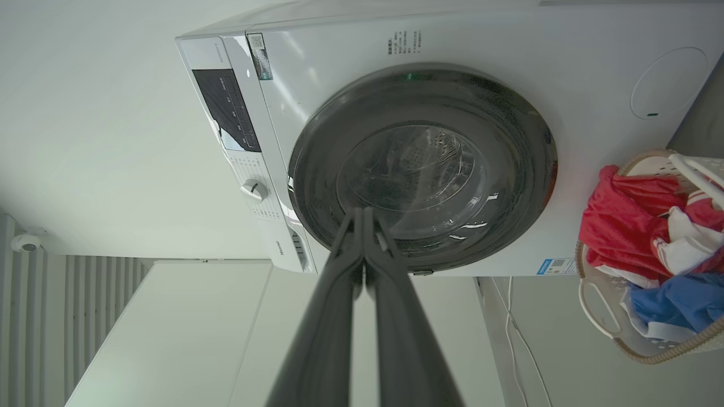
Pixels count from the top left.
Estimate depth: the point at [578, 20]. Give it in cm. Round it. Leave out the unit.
36

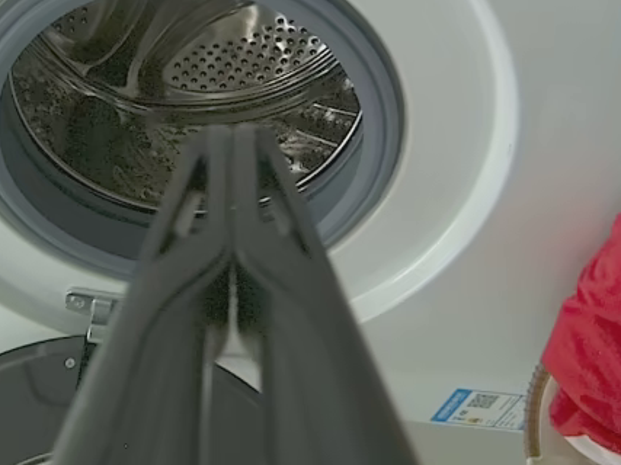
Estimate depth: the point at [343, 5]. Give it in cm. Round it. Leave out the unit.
47

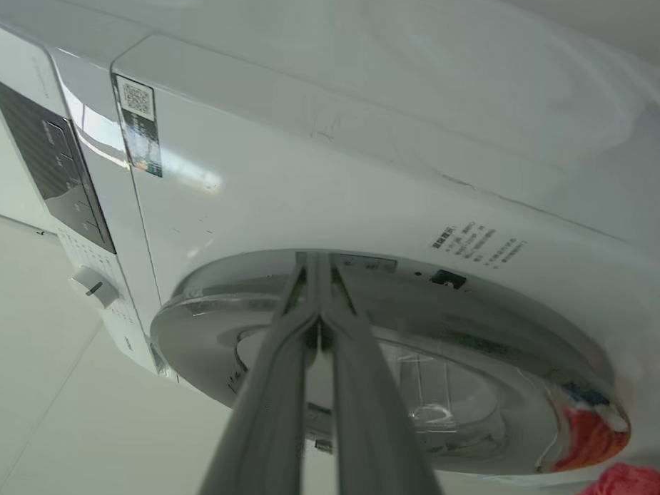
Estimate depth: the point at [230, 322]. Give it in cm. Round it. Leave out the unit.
29

